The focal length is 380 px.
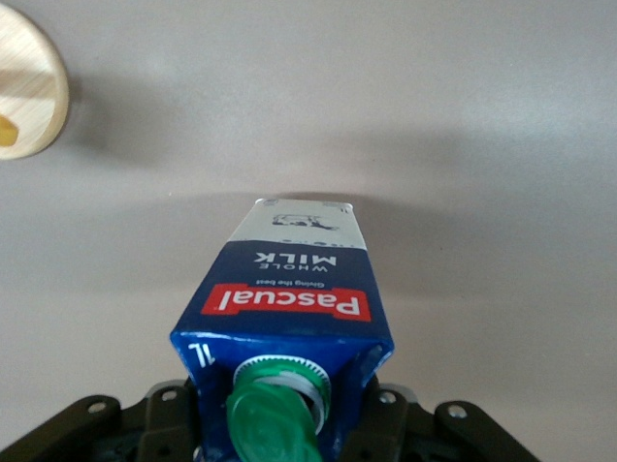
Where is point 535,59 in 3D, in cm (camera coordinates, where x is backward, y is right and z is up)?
(-32.2, 19.6, 14.9)

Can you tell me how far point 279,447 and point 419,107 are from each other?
0.304 meters

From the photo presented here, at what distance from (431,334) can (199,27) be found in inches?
14.37

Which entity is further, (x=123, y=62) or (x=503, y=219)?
(x=503, y=219)

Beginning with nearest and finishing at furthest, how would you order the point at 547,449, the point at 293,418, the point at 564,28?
the point at 293,418 → the point at 564,28 → the point at 547,449

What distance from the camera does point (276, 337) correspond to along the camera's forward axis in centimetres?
11.7

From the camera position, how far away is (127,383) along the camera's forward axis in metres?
0.408

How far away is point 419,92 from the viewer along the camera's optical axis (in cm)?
33.0

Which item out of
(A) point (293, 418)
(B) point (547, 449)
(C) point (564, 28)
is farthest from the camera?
(B) point (547, 449)

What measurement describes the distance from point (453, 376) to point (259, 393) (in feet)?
1.181

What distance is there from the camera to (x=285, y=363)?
0.381 ft

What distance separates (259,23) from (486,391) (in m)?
0.435

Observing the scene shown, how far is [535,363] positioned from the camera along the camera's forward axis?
399mm

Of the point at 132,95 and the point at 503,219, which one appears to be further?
the point at 503,219

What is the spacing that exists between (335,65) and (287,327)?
27.0 centimetres

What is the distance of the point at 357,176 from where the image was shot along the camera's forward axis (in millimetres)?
350

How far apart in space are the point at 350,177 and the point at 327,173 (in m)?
0.022

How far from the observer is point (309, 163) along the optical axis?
0.347m

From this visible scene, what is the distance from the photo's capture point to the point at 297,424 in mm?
105

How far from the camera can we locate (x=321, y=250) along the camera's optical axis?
18.9cm

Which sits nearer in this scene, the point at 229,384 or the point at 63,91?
the point at 229,384

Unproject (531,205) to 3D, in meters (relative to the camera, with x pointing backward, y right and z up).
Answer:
(-0.355, 0.213, 0.024)

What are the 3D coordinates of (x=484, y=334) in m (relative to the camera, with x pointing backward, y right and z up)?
(-0.390, 0.185, -0.109)
